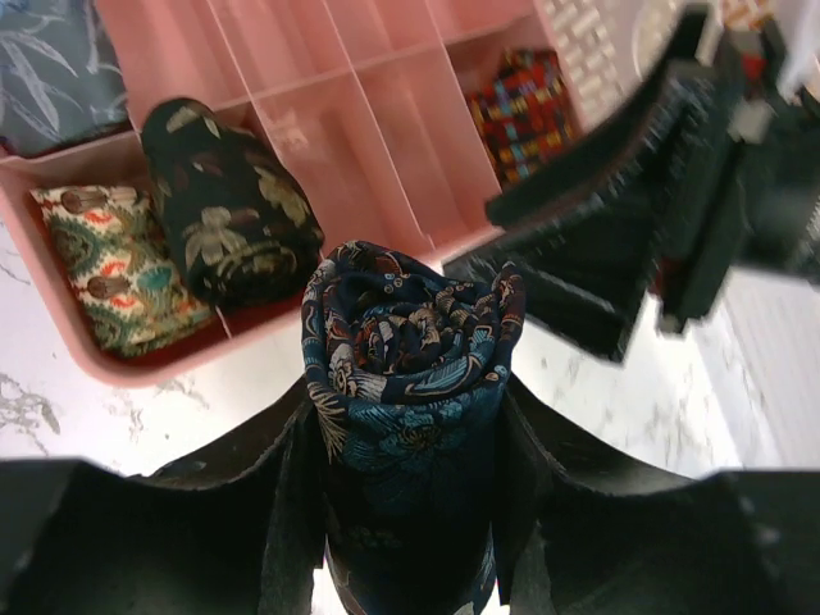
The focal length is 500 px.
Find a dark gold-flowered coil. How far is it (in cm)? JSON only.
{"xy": [231, 212], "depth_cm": 21.6}
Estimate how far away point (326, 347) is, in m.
0.116
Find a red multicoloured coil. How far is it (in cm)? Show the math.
Pixel: (525, 109)
Edge pixels: (478, 130), (568, 95)
Size in the image = √((568 - 478)² + (130 - 95)²) = 97 px
Actual size ≈ 5.3 cm
Distance = focal length × actual size / size in the image = 500 × 5.3 / 97 = 27.3 cm
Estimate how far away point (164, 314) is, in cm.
24.2
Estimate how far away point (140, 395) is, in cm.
30.5
